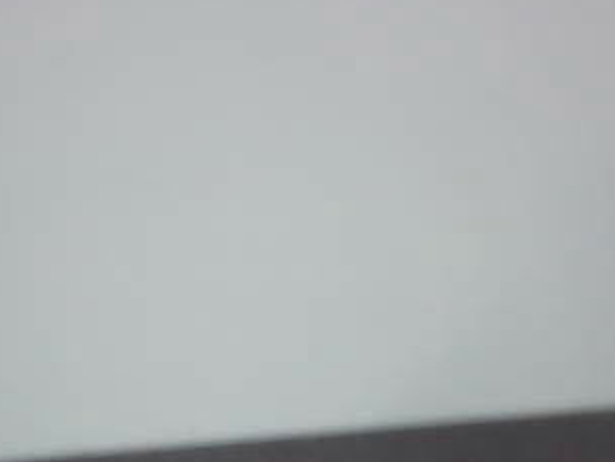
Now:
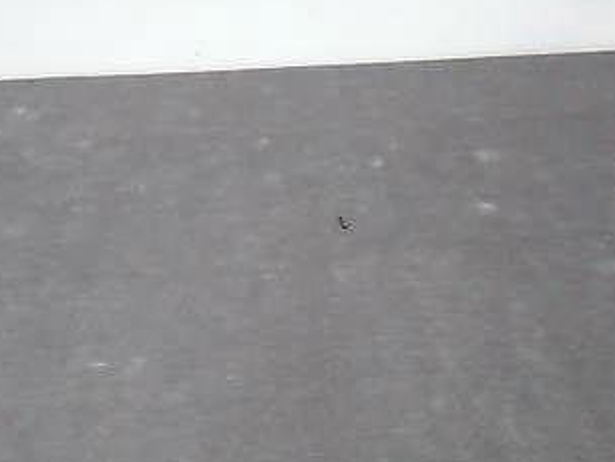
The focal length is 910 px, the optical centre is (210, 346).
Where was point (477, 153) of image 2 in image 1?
out of view
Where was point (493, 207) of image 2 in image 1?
out of view
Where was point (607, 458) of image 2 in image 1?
out of view
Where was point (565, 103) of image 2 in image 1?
out of view
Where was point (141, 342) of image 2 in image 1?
out of view
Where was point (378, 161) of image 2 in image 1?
out of view
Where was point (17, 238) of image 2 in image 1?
out of view
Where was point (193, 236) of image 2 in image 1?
out of view
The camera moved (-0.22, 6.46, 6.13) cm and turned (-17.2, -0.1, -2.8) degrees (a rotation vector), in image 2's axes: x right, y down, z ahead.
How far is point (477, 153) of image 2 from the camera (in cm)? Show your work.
Same point in image 1: out of view, so can't triangulate
Depth ≈ 53.6 cm
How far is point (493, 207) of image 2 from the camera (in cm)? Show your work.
Same point in image 1: out of view, so can't triangulate
Depth ≈ 47.5 cm
